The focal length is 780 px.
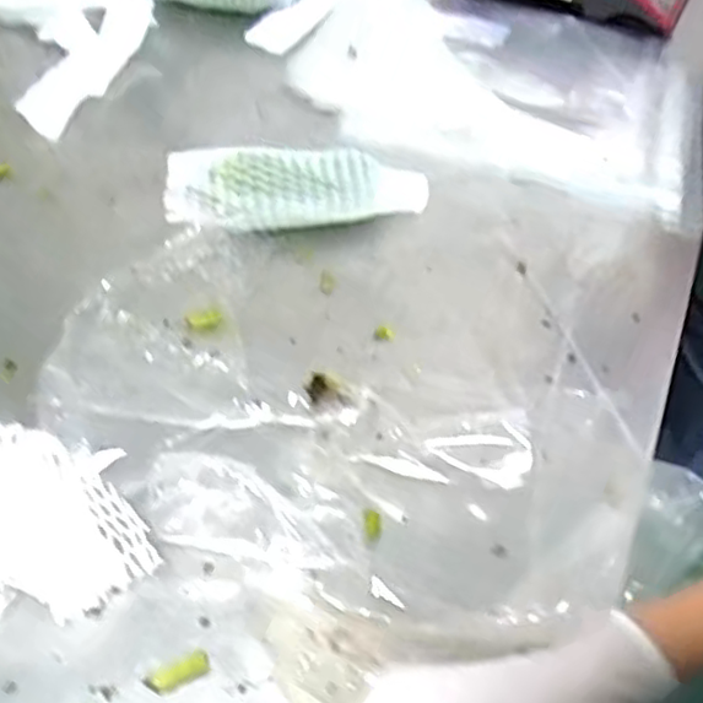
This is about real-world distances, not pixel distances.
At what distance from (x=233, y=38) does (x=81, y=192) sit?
0.35 meters

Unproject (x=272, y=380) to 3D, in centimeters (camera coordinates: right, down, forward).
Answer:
(-6.6, 2.5, 65.7)

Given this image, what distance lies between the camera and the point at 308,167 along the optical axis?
2.450 feet

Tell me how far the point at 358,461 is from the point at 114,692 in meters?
0.23

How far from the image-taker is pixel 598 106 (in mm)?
966

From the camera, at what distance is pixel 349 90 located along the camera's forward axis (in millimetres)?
948

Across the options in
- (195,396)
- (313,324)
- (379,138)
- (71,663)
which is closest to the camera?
(71,663)

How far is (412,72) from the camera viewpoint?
0.97m

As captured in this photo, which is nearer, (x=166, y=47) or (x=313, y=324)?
(x=313, y=324)

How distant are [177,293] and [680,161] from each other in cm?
59.3

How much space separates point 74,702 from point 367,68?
0.78 metres

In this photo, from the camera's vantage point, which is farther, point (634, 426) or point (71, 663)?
point (634, 426)

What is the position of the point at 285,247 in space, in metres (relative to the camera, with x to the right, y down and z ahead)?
(-0.063, -0.100, 0.749)

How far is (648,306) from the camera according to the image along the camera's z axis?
2.453ft

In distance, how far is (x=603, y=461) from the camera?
0.62 m

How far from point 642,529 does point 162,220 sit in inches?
20.21

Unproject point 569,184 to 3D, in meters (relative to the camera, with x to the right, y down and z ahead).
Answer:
(0.242, -0.185, 0.866)

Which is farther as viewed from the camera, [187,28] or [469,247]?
[187,28]

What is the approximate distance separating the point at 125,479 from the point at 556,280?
44.1 centimetres

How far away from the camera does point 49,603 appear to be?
0.52 metres

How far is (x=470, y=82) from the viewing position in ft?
3.11

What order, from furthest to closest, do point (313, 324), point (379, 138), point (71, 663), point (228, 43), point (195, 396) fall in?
point (228, 43), point (379, 138), point (313, 324), point (195, 396), point (71, 663)

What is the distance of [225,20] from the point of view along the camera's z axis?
1055 mm
